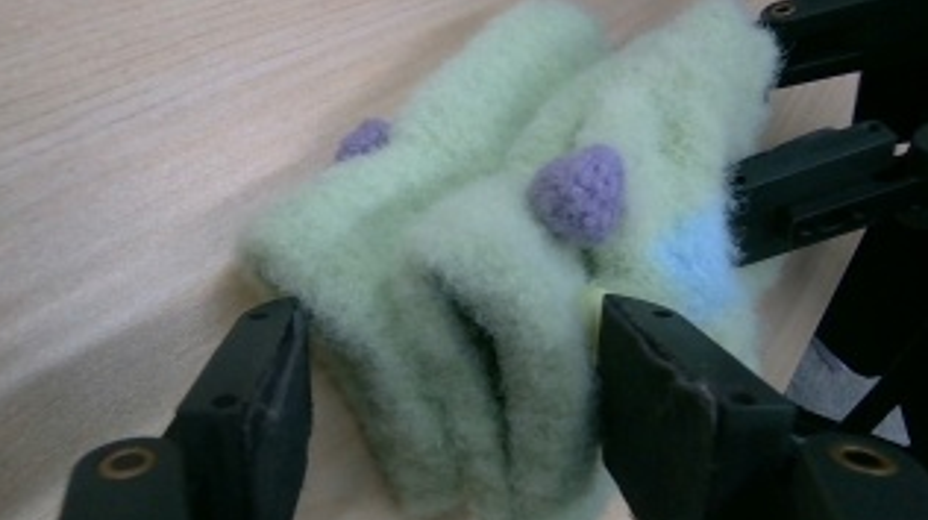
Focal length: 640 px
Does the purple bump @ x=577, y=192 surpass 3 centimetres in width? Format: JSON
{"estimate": false}
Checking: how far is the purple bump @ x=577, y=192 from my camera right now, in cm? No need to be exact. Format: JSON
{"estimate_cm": 10}
